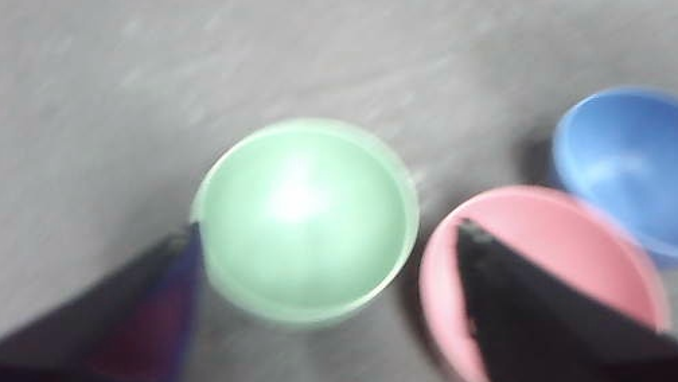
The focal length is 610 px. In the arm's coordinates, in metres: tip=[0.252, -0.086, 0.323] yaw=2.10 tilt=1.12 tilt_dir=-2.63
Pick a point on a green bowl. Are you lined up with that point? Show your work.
Green bowl: at (304, 218)
Where the gripper would land, going straight down: below the image
Error right in the image ≈ -0.012 m
Error up in the image ≈ 0.207 m
Image right, in the arm's axes = (cos(yaw), sin(yaw)) = (cos(2.10), sin(2.10)) = (-0.505, 0.863)
Image up, in the arm's axes = (-sin(yaw), cos(yaw)) = (-0.863, -0.505)
Move = error right × image right + error up × image up = -0.012 × (-0.505, 0.863) + 0.207 × (-0.863, -0.505) = (-0.173, -0.115) m
New position = tip + move = (0.252, -0.086) + (-0.173, -0.115) = (0.079, -0.201) m
Distance to move = √((-0.173)² + (-0.115)²) = 0.208 m
Lined up (within 0.02 m)? 0.208 ≥ 0.02, so no
